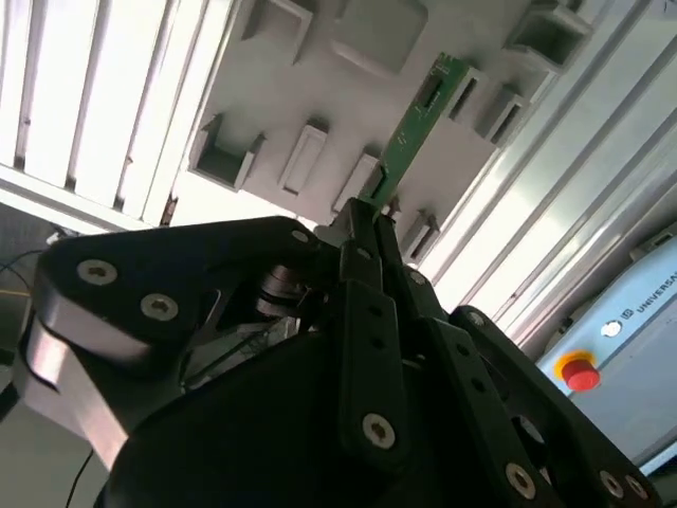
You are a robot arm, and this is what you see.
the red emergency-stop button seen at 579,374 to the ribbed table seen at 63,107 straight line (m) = 0.48
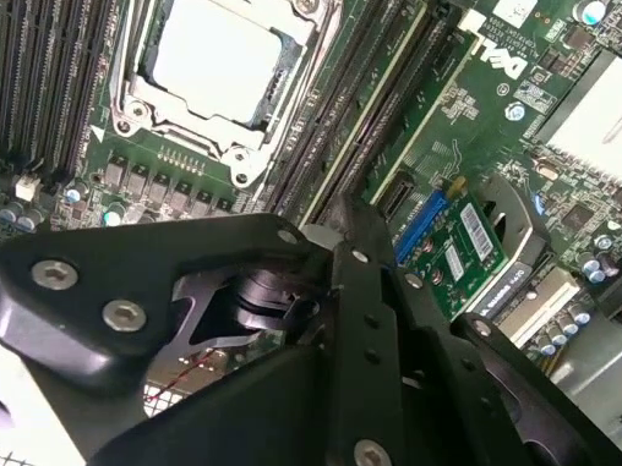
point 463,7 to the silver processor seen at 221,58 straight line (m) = 0.09
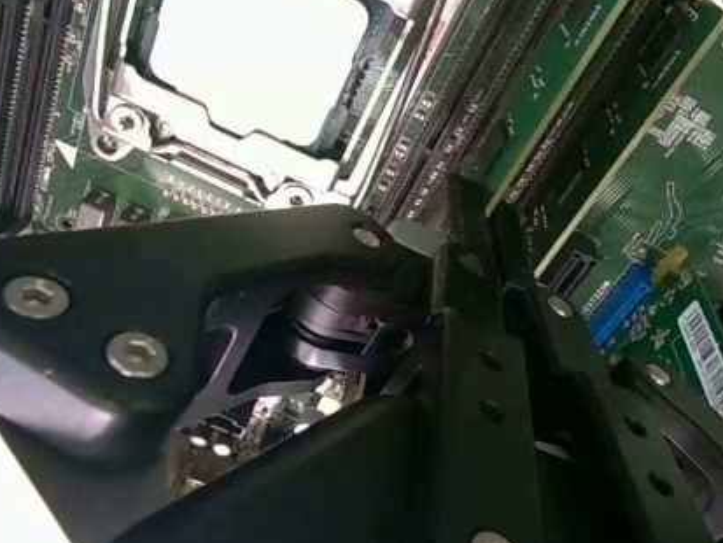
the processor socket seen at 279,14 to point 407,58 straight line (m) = 0.03
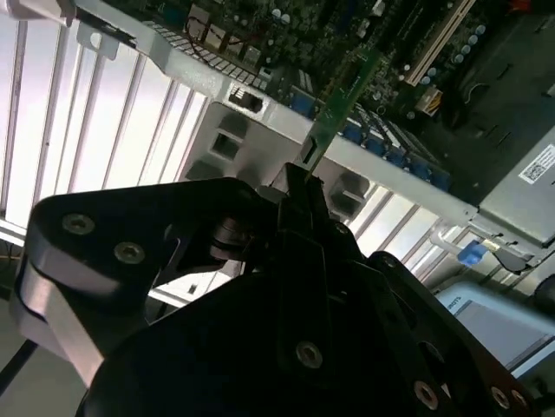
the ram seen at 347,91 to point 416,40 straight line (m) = 0.22
